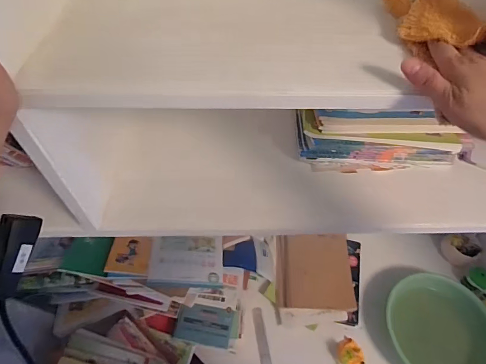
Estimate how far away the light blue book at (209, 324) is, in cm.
91.2
